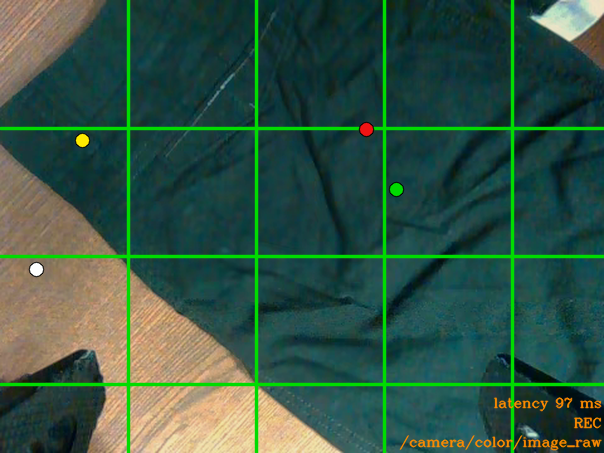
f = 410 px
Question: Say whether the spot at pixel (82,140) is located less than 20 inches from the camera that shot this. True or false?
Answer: True

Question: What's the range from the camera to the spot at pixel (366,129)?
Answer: Approx. 12 inches

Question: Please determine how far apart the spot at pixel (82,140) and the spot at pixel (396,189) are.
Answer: Approx. 9 inches

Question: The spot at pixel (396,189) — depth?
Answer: Approx. 12 inches

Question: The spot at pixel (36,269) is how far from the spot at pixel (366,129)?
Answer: Approx. 10 inches

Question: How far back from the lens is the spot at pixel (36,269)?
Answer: Approx. 11 inches

